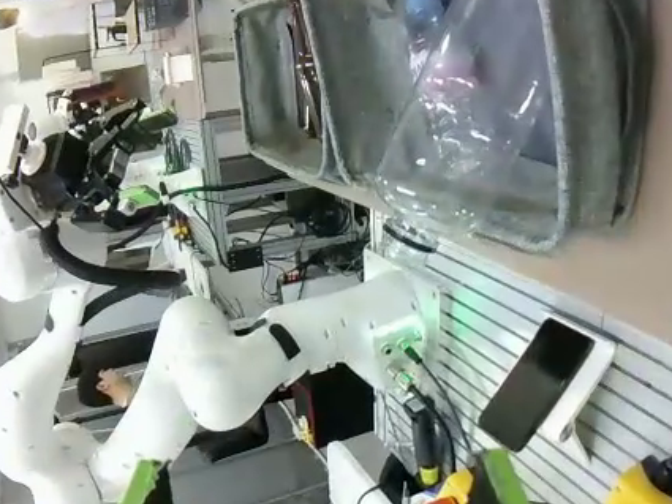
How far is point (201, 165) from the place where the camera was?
7.031 ft

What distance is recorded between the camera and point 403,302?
0.887m

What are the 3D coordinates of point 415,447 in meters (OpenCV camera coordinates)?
(0.133, 0.322, 0.897)

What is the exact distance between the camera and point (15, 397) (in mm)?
690

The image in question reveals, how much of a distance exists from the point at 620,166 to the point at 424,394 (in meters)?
0.624

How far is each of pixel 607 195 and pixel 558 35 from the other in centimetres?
10.7

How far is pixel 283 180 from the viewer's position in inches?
88.93

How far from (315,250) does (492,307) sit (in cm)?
171.4

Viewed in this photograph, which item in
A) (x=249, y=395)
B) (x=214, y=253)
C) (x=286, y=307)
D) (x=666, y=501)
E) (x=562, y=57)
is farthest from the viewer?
(x=214, y=253)

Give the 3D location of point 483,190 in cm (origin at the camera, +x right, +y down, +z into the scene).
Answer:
(11.5, -4.9, 43.5)

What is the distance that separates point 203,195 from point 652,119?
1.942 meters

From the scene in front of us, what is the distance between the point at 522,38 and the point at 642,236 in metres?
0.175

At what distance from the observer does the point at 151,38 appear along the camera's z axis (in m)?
2.156

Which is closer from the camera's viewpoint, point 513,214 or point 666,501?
point 513,214

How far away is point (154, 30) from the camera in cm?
206.4

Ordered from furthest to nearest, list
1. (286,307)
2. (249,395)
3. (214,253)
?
1. (214,253)
2. (286,307)
3. (249,395)

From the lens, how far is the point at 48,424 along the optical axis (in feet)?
2.383

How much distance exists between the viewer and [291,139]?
853mm

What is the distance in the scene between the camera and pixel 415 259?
2.936ft

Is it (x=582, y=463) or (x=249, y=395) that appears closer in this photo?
(x=582, y=463)

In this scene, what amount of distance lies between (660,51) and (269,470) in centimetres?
385.0

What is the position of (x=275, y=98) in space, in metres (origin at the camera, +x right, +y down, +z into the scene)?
(-0.090, -0.236, 0.850)
